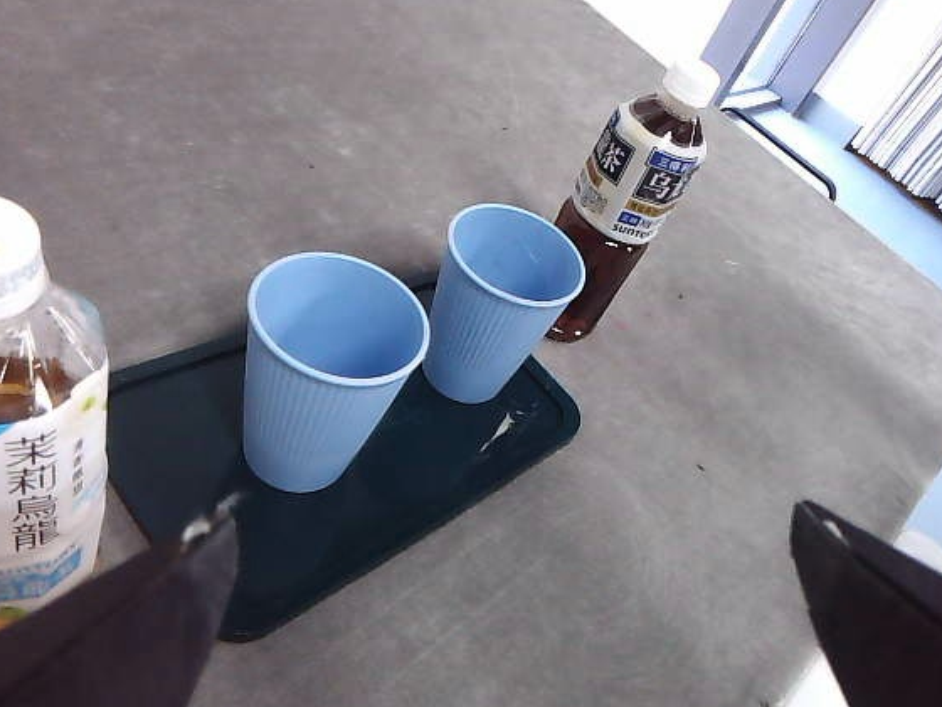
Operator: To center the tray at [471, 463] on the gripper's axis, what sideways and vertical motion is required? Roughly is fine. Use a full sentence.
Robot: In the gripper's frame, pointing the fingers straight at the tray at [471, 463] calls for a shift of 1 inch to the left and 6 inches down.
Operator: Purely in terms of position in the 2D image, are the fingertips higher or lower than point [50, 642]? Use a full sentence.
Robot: The fingertips are higher in the 2D image.
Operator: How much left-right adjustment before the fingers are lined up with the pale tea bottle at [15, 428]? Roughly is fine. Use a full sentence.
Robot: Taken left-right from the claw, the pale tea bottle at [15, 428] is located 5 inches to the left.
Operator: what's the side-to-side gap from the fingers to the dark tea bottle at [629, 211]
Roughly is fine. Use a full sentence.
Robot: Measured sideways from the fingers, the position of the dark tea bottle at [629, 211] is 3 inches to the right.
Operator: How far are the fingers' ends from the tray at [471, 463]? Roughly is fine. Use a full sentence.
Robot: Distance from the claw tips to the tray at [471, 463] is estimated at 13 inches.
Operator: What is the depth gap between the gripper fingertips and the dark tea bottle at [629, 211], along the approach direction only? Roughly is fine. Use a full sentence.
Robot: The forward offset of the dark tea bottle at [629, 211] from the gripper's fingertips along the tool axis is 15 inches.
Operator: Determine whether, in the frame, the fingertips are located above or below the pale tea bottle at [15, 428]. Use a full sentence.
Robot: In the frame, the fingertips are below the pale tea bottle at [15, 428].
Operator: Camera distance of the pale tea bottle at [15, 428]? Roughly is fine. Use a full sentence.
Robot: The pale tea bottle at [15, 428] is at a depth of 8 inches.
